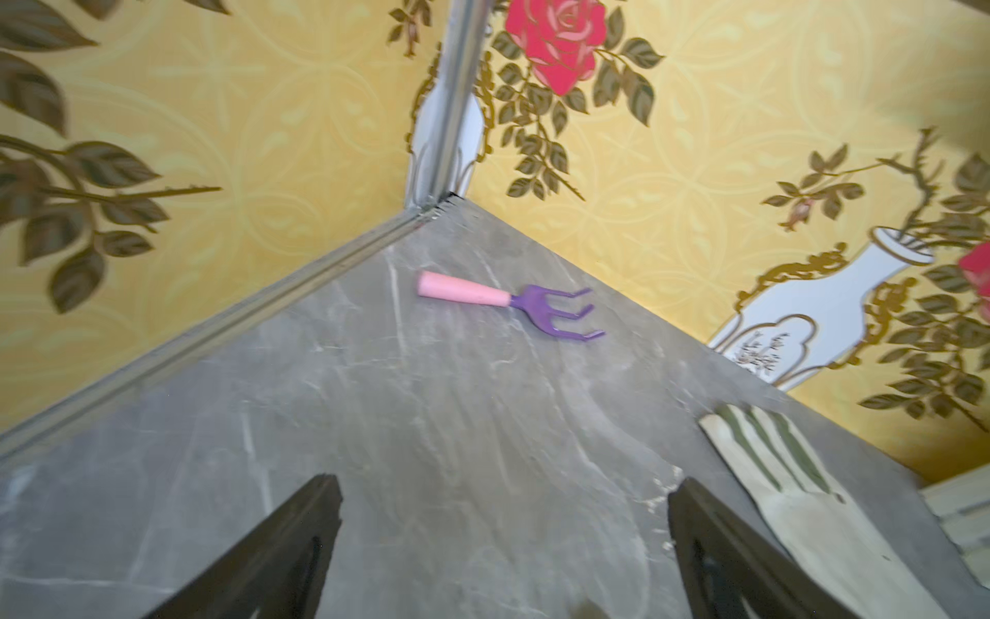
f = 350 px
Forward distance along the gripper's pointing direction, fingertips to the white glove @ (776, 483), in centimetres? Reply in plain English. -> Counting only the direction the gripper points, the white glove @ (776, 483) is ahead of the jaw tips by 16 cm.
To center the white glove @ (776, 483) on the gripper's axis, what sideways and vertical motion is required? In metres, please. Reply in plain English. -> Aligning the claw with the white glove @ (776, 483) in the gripper's own frame takes 0.27 m right and 0.21 m down.
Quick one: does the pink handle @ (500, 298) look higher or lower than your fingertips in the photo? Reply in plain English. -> The pink handle @ (500, 298) is higher in the photo.
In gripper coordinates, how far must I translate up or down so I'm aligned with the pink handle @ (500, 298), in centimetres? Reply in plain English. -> In the tool frame, the vertical correction needed to align with the pink handle @ (500, 298) is 8 cm down.
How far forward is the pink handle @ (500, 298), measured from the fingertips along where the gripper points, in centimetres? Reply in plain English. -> The approach-axis offset between the TCP and the pink handle @ (500, 298) is 28 cm.
